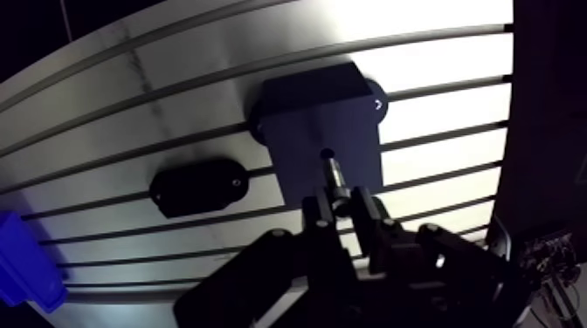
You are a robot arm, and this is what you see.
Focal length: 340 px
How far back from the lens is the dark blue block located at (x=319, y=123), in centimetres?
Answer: about 21.0 centimetres
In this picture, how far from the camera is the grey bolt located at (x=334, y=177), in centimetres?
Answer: about 18.8 centimetres
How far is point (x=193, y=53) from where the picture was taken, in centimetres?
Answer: about 25.1 centimetres
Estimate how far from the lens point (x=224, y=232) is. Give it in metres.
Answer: about 0.366 metres
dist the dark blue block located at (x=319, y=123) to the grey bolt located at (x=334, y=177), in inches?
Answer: about 1.6 inches
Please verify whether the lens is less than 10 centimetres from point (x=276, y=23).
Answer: no
